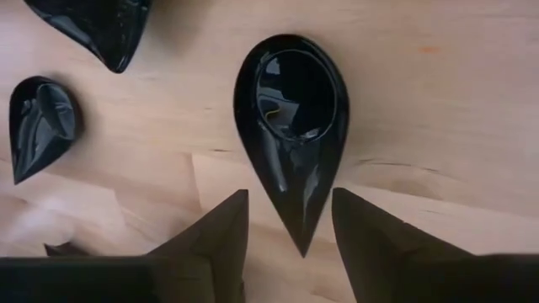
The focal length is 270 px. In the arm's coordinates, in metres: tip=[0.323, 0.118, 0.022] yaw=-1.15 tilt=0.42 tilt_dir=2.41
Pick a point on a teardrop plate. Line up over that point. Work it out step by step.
Teardrop plate: pixel (290, 109)
Where the gripper would land: (306, 177)
Gap right in the picture ≈ -0.012 m
Gap up in the picture ≈ 0.028 m
Picture right, in the arm's axes = (cos(yaw), sin(yaw)) = (cos(-1.15), sin(-1.15)) = (0.408, -0.913)
Picture up, in the arm's axes = (-sin(yaw), cos(yaw)) = (0.913, 0.408)
Move = gap right * picture right + gap up * picture up = -0.012 * (0.408, -0.913) + 0.028 * (0.913, 0.408) = (0.021, 0.022) m
Target = tip + move = (0.323, 0.118) + (0.021, 0.022) = (0.344, 0.140) m
Length of the move = sqrt(0.021^2 + 0.022^2) = 0.030 m
Lined up already (within 0.02 m)? 0.030 >= 0.02, so no
